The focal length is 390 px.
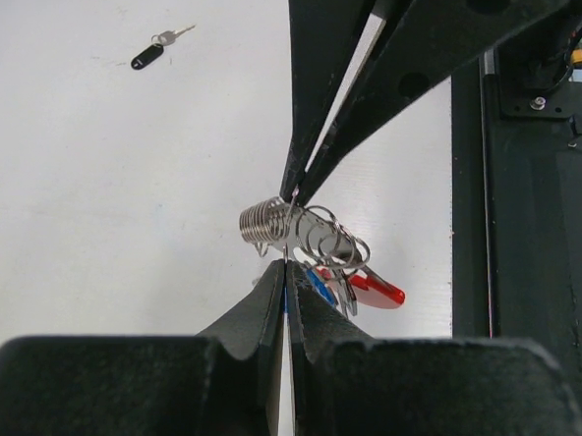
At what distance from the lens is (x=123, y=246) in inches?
15.61

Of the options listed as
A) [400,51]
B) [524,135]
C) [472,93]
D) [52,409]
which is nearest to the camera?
[52,409]

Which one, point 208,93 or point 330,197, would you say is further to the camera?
point 208,93

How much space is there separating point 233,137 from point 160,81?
135 mm

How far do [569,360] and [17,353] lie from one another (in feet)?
1.269

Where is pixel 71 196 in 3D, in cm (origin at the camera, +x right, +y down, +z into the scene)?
(-24.6, -2.4, 42.8)

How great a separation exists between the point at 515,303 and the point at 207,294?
27.7cm

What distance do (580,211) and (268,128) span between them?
1.052 feet

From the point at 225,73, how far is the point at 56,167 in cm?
23.0

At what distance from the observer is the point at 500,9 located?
0.252 feet

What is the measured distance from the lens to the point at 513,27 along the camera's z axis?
0.078 meters

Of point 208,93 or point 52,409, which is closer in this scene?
point 52,409

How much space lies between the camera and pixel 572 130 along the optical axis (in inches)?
15.48

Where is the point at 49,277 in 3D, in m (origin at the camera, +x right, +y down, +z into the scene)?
(-0.249, 0.061, 0.391)

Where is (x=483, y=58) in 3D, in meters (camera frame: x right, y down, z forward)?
(0.224, -0.186, 0.449)

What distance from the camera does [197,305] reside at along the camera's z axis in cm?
36.4

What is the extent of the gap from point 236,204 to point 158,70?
0.743 feet

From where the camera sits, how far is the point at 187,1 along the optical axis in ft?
1.768

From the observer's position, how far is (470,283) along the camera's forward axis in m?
0.348

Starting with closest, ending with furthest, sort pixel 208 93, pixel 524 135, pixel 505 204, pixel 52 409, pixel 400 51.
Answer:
pixel 52 409
pixel 400 51
pixel 505 204
pixel 524 135
pixel 208 93

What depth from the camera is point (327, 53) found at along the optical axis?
10.6cm

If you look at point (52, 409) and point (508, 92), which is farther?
point (508, 92)

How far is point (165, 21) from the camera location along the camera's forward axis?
0.528m
